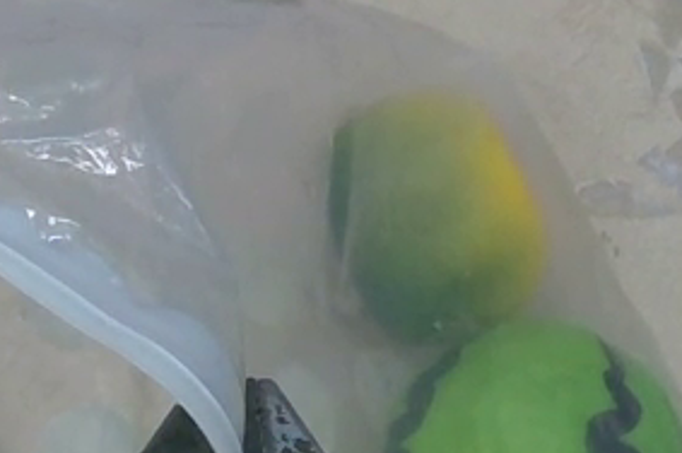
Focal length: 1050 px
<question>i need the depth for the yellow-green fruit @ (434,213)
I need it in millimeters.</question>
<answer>The depth is 359 mm.</answer>
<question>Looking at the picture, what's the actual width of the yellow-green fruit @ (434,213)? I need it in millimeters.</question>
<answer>Something like 70 mm.</answer>
